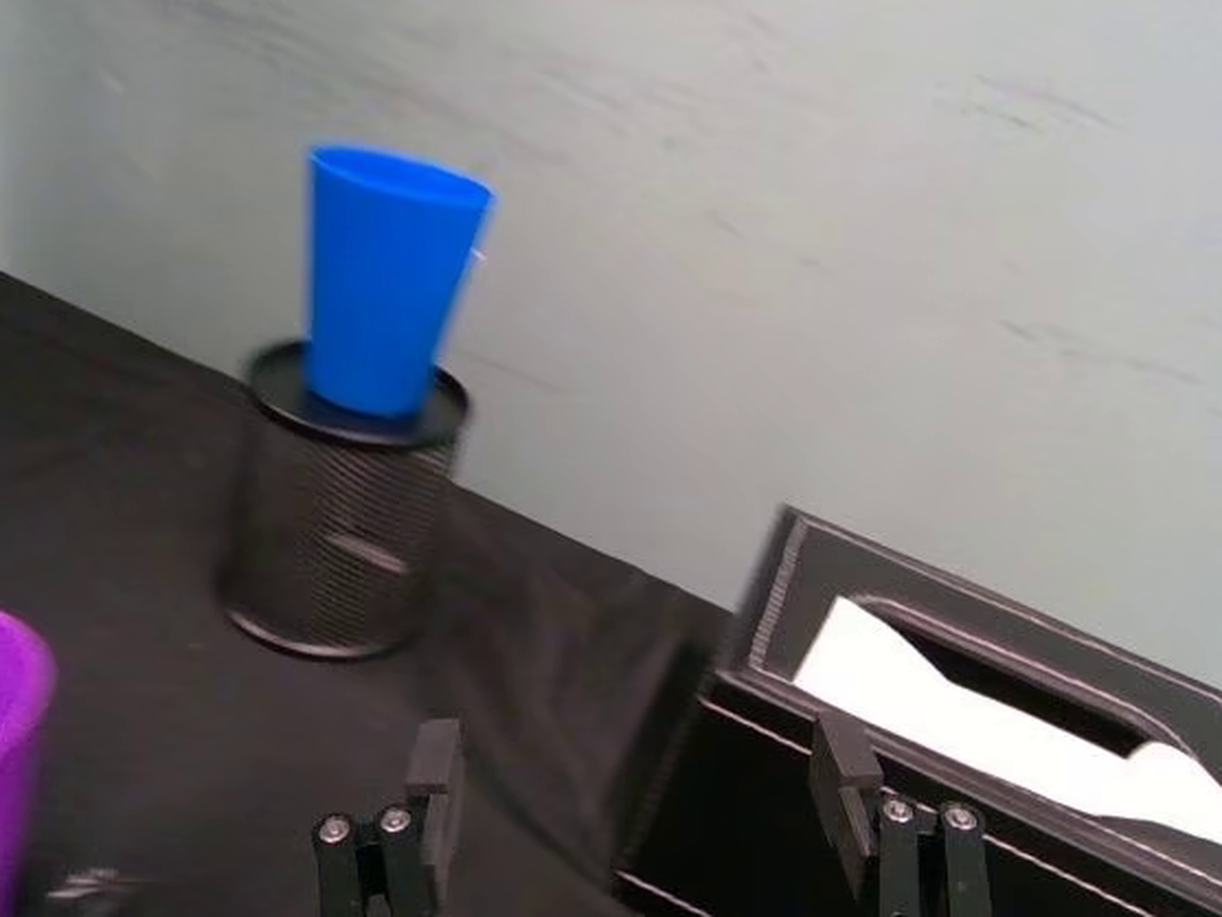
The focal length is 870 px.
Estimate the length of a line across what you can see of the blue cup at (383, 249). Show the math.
Physical size: about 9.4 cm
Opposite edges: (345, 406), (406, 159)
Size in the image = sqrt((406 - 345)^2 + (406 - 159)^2) = 254 px
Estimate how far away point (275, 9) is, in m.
0.731
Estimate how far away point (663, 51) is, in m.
0.638
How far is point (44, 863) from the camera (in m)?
0.231
